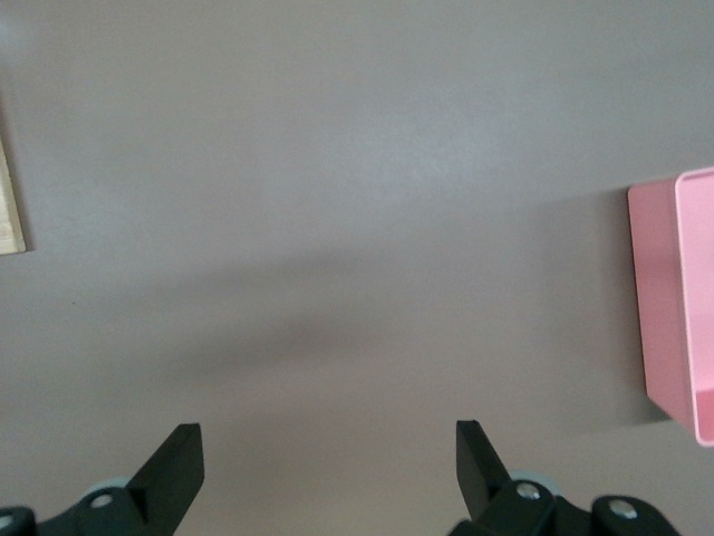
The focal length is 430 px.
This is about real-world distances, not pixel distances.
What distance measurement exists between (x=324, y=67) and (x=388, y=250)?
0.802ft

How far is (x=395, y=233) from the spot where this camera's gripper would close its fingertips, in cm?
42.2

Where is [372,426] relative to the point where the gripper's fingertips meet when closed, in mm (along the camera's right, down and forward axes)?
(28, 161, 445)

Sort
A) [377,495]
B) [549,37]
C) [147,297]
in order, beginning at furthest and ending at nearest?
1. [377,495]
2. [147,297]
3. [549,37]

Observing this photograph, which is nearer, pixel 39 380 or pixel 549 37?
pixel 549 37

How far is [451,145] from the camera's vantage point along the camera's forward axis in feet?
1.808

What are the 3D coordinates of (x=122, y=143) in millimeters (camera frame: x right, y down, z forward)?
(-306, -162, 551)

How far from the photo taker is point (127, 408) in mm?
605

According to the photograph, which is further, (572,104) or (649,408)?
(649,408)

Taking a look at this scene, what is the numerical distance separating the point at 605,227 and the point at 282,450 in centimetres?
53.8

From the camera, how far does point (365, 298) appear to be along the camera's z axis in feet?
1.908

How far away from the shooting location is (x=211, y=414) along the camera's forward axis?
607 millimetres

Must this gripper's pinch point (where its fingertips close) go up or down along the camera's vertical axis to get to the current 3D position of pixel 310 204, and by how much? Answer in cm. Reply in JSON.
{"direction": "up", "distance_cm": 14.4}

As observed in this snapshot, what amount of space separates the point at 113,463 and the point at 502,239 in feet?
2.080

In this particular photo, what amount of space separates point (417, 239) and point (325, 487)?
381 mm

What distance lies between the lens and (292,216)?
1.853 feet

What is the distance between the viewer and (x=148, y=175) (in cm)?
55.7

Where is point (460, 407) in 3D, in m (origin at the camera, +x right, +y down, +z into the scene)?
(0.141, 0.193, 0.605)

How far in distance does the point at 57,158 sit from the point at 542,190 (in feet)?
2.068

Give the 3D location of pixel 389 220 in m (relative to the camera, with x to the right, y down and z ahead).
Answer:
(0.039, -0.064, 0.566)

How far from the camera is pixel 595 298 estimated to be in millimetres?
581

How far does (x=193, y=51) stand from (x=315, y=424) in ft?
1.696

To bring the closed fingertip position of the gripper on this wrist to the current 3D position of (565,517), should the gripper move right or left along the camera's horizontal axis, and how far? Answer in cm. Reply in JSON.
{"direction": "right", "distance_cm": 5.9}

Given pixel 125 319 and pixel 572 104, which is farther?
pixel 125 319

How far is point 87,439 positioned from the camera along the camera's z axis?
2.010 ft

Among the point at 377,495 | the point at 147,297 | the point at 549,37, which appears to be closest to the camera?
the point at 549,37

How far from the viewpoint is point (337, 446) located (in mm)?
614
